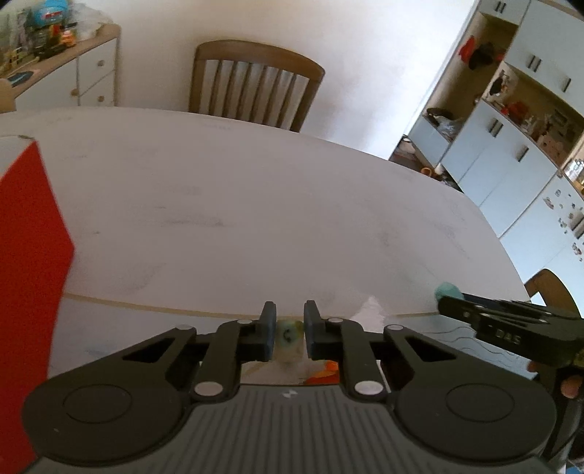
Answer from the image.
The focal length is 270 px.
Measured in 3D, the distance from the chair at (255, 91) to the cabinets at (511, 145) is 188.6 centimeters.
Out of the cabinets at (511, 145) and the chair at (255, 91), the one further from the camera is the cabinets.
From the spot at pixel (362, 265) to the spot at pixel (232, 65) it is 83.5 centimeters.
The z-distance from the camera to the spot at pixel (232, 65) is 75.9 centimeters.
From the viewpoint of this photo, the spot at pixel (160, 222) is 22.0 centimeters away.
